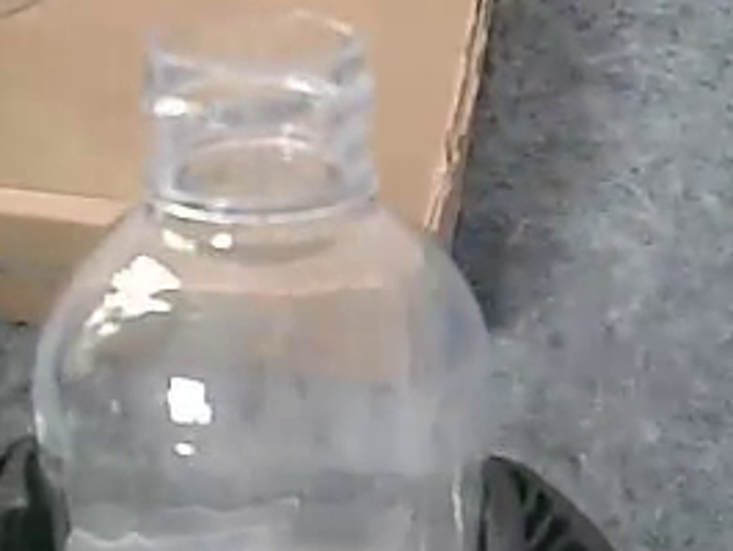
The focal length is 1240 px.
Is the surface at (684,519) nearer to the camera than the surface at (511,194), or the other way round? the surface at (684,519)
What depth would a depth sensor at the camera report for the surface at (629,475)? 231 millimeters
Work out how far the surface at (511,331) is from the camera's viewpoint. 247 millimeters
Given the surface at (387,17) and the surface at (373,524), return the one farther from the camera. the surface at (387,17)
